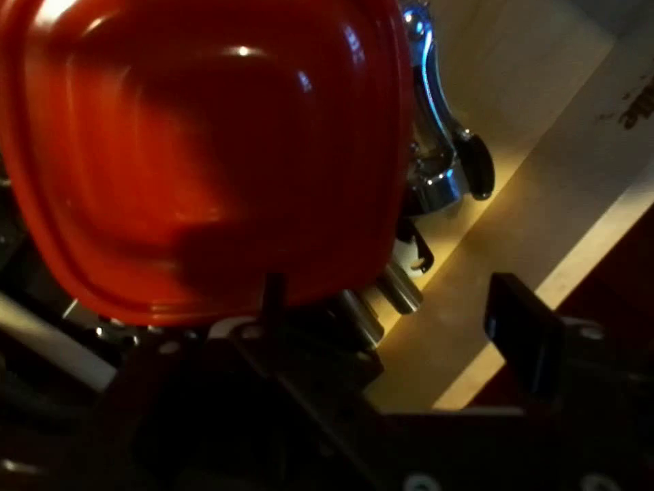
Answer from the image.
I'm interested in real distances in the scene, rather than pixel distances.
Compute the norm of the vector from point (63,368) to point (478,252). 214 millimetres.
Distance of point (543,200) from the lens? 253 millimetres.
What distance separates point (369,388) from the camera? 303 millimetres.
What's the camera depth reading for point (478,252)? 275 millimetres.
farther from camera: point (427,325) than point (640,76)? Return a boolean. True
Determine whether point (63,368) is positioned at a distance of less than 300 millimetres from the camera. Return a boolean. True
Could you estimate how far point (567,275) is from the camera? 233 millimetres.
